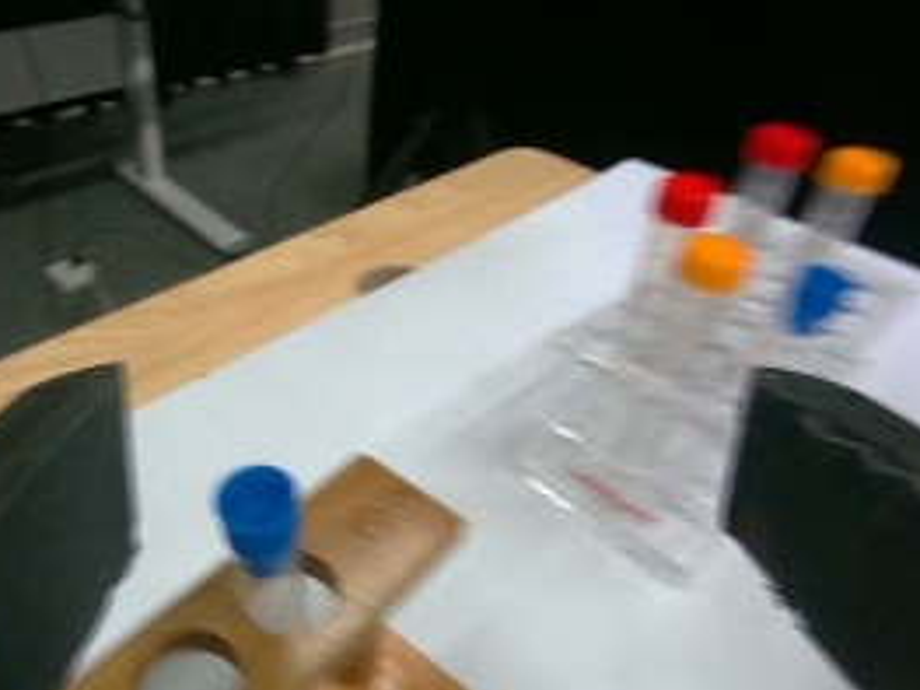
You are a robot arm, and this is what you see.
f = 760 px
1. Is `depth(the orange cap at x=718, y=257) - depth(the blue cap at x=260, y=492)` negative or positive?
Positive.
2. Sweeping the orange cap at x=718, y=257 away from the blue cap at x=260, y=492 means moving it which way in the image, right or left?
Right.
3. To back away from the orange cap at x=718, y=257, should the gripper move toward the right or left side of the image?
Left.
